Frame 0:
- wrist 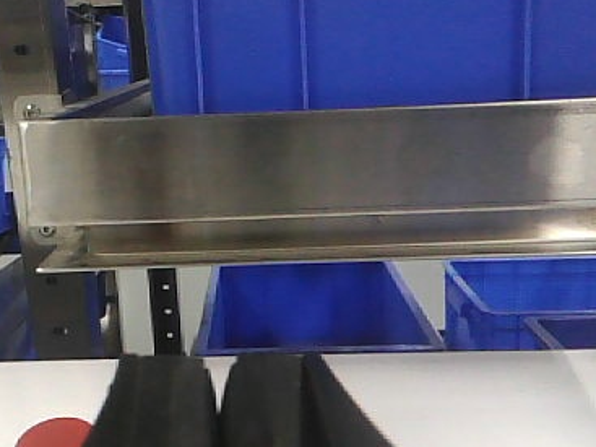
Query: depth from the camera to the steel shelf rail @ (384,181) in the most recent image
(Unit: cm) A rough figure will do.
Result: 51
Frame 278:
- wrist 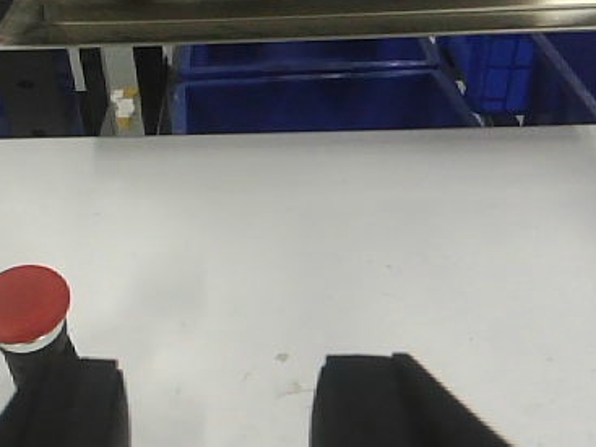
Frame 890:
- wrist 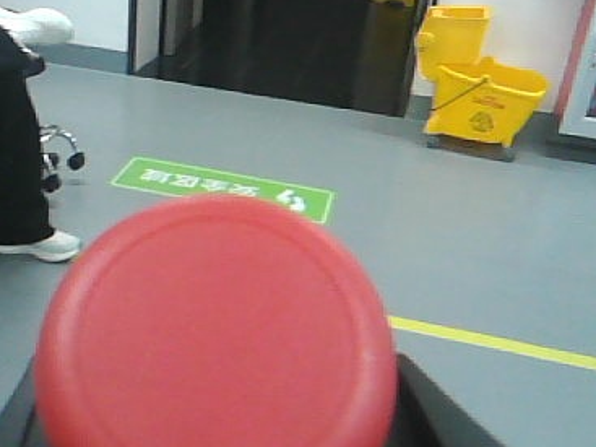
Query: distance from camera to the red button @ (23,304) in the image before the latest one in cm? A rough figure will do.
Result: 32
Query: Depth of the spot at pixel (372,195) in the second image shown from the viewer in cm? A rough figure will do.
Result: 44
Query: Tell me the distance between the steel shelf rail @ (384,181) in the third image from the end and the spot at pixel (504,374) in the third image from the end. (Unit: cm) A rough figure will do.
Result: 14
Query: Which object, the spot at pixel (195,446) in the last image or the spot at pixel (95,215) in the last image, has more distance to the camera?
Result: spot at pixel (95,215) in the last image
